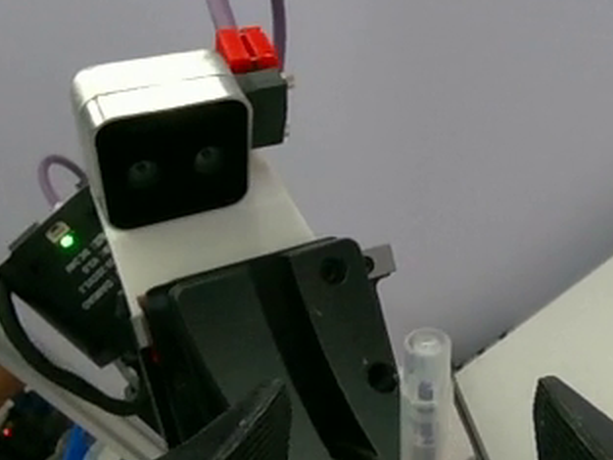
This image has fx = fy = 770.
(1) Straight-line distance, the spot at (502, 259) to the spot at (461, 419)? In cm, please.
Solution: Approx. 18.2 cm
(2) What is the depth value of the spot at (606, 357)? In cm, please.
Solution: Approx. 65.1 cm
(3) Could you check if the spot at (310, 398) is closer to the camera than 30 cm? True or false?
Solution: True
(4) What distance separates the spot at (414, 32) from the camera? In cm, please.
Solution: Approx. 71.1 cm
